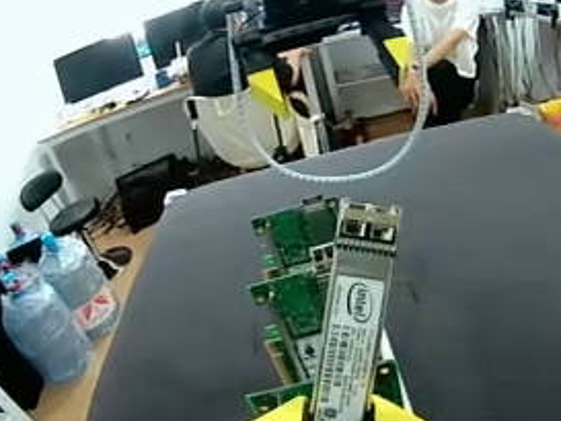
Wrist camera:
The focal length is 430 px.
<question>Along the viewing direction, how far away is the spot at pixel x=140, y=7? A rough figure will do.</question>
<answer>272 cm</answer>
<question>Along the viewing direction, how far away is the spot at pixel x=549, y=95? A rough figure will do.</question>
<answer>198 cm</answer>
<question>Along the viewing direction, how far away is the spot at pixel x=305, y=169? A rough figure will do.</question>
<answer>73 cm</answer>
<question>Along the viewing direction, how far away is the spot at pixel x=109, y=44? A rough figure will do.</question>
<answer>266 cm</answer>
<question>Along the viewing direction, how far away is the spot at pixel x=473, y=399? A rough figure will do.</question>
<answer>28 cm</answer>
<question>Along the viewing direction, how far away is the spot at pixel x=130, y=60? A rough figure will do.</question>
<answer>273 cm</answer>
